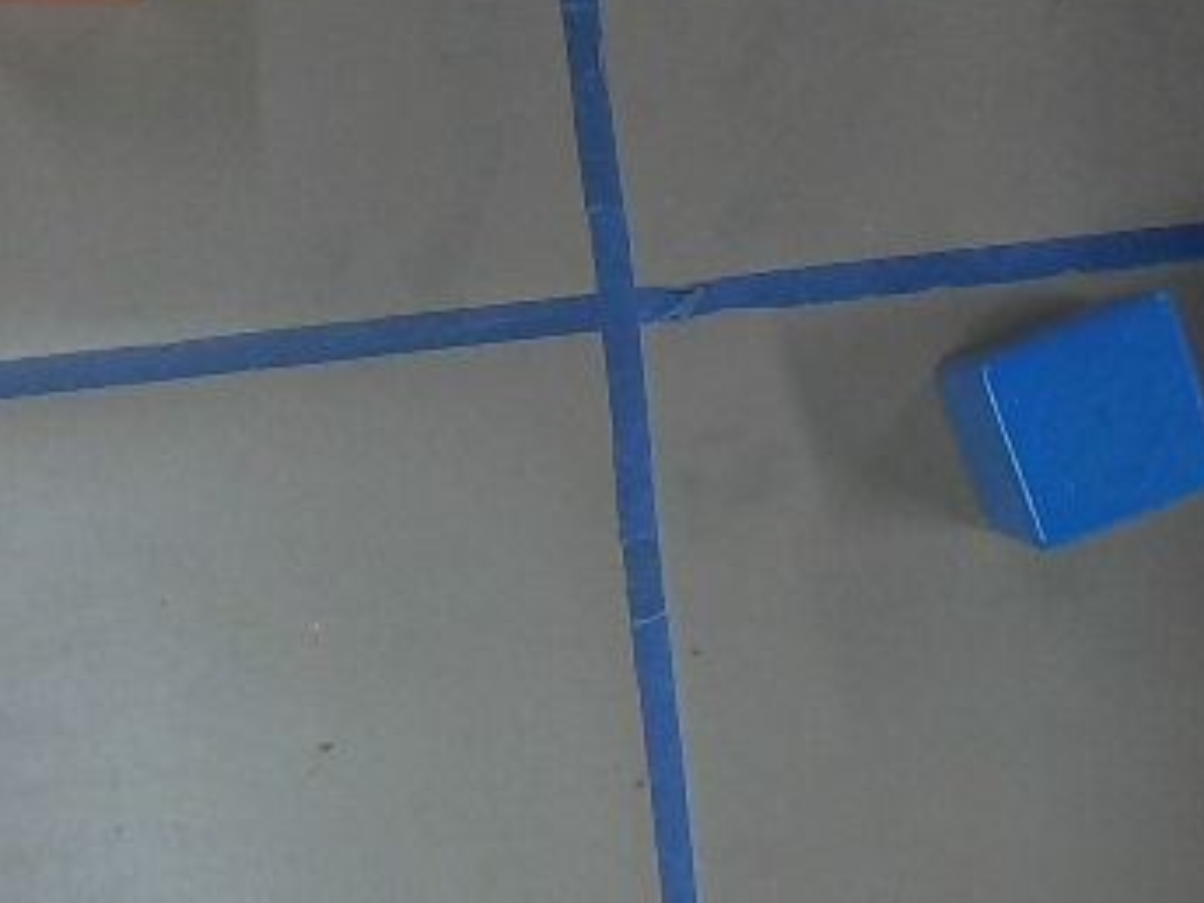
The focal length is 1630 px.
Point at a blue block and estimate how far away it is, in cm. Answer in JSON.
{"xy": [1079, 418], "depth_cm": 39.4}
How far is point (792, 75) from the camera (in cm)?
42.6
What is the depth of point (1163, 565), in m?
0.453
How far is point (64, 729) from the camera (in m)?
0.451
